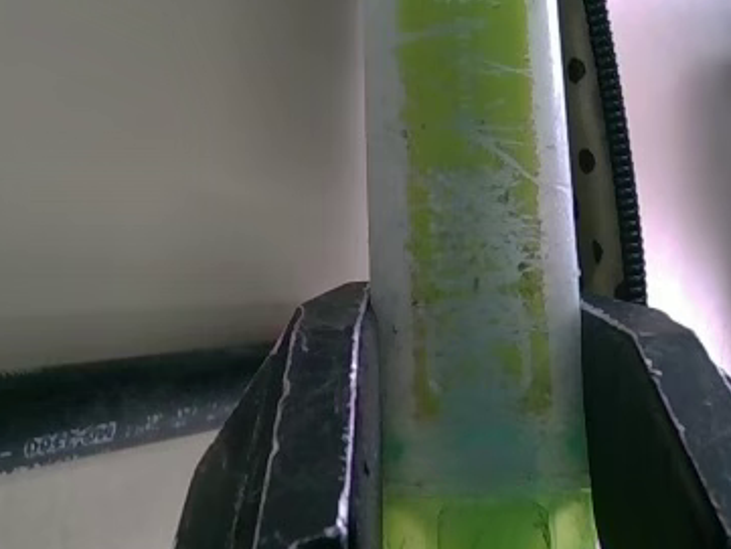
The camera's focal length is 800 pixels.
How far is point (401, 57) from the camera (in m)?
0.093
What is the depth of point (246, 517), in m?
0.059
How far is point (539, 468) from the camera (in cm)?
8.5
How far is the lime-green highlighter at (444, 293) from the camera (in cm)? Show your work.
Physical span ≈ 2.3 cm
Edge pixels: (371, 296), (575, 289)
Span in pixels = √((575 - 371)² + (296 - 289)²) = 204 px
Depth = focal length · physical span / span in pixels = 800 · 2.3 / 204 = 9.0 cm
